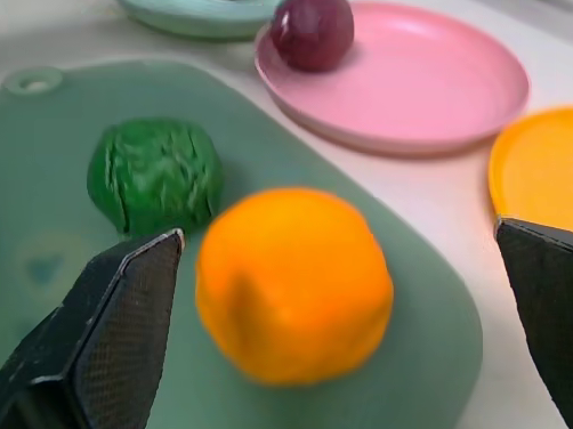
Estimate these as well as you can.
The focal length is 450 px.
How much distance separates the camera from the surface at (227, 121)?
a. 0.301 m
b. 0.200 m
a

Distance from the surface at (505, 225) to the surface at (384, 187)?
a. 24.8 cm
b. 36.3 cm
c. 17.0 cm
c

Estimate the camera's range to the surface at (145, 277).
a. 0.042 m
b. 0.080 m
b

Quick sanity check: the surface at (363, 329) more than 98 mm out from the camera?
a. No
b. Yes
b

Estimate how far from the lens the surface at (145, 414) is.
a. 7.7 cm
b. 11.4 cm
a

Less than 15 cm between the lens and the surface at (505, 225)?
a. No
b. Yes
b

